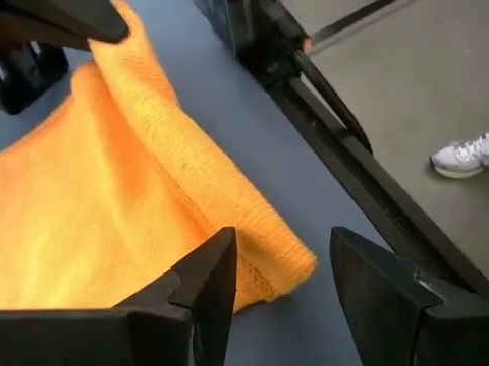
Query: The yellow-orange cloth at (71, 218) is on the left or the right of the end effector? Use a full sentence.
Result: To center on the yellow-orange cloth at (71, 218), the arm must translate left.
Query: Does the TCP fall short of the yellow-orange cloth at (71, 218) after 8.9 centimeters along its heading? Reply YES or NO.
Result: NO
